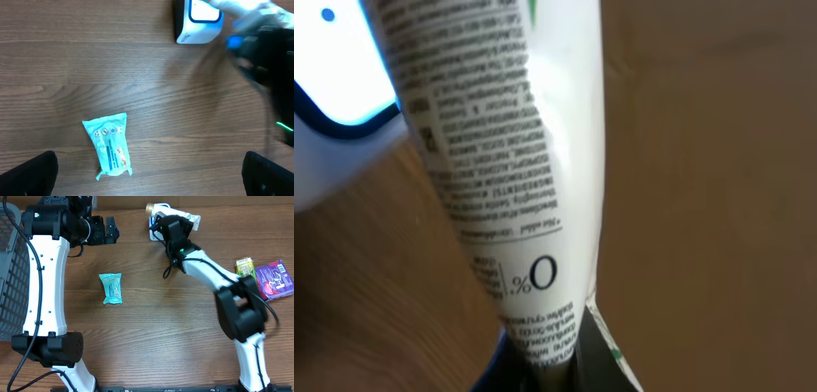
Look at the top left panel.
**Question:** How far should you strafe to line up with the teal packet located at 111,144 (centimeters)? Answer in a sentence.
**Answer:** Relative to the jaws, the side-to-side position of the teal packet located at 111,144 is 7.1 centimeters to the left.

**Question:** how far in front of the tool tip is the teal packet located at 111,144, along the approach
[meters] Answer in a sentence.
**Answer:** Along the tool axis, the teal packet located at 111,144 sits beyond the tool tip by 0.199 meters.

